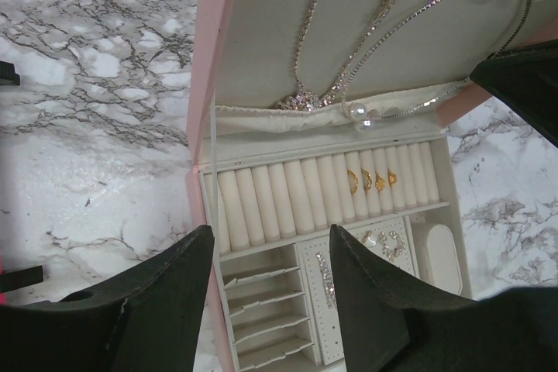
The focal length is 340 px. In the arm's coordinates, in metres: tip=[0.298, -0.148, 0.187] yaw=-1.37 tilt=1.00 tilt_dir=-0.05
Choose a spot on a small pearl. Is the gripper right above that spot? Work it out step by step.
Small pearl: pixel (357, 111)
Spot straight below the gripper: (225, 226)
Offset right in the picture ≈ 0.077 m
Offset up in the picture ≈ 0.076 m
Picture right, in the arm's axes = (cos(yaw), sin(yaw)) = (cos(-1.37), sin(-1.37)) = (0.199, -0.980)
Picture up, in the arm's axes = (-sin(yaw), cos(yaw)) = (0.980, 0.199)
Move = offset right × picture right + offset up × picture up = 0.077 × (0.199, -0.980) + 0.076 × (0.980, 0.199) = (0.090, -0.060) m
Goal = tip + move = (0.298, -0.148) + (0.090, -0.060) = (0.388, -0.208) m
Length of the move = √(0.090² + (-0.060)²) = 0.108 m
Lined up (within 0.02 m)? 0.108 ≥ 0.02, so no
